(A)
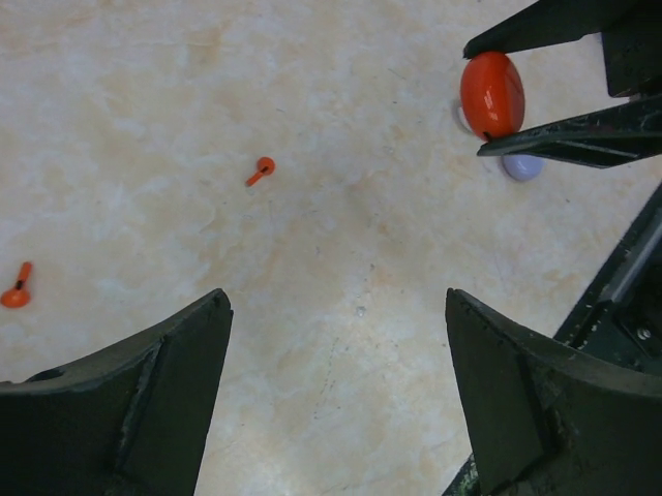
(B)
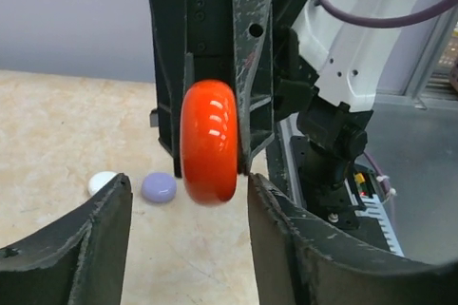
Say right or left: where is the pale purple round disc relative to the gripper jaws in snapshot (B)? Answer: left
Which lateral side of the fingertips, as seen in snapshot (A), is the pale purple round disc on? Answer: right
